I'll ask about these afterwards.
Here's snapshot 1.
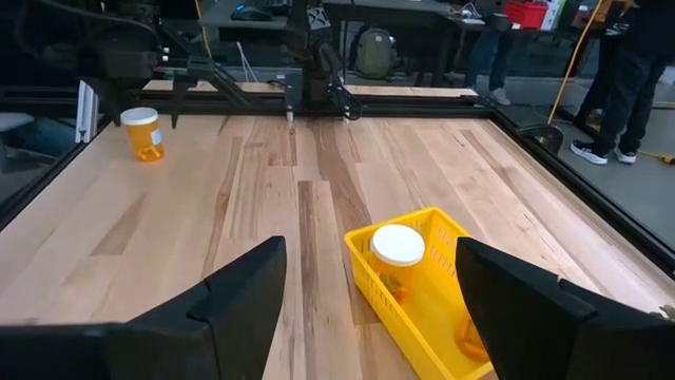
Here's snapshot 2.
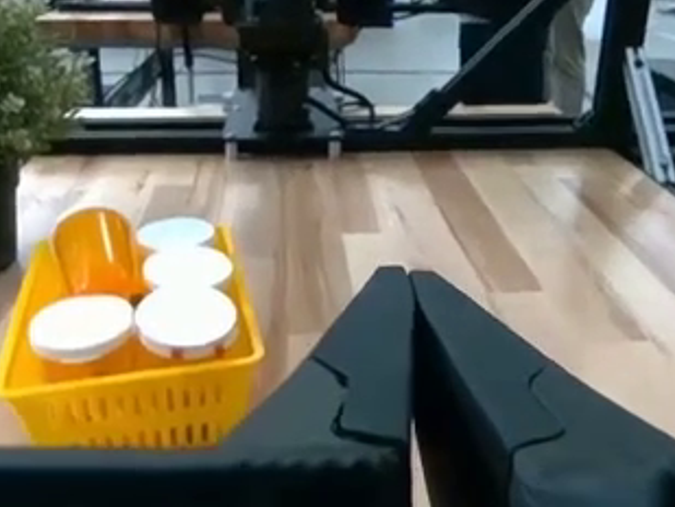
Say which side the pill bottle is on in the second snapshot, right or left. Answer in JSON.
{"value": "left"}

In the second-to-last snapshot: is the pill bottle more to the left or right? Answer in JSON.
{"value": "left"}

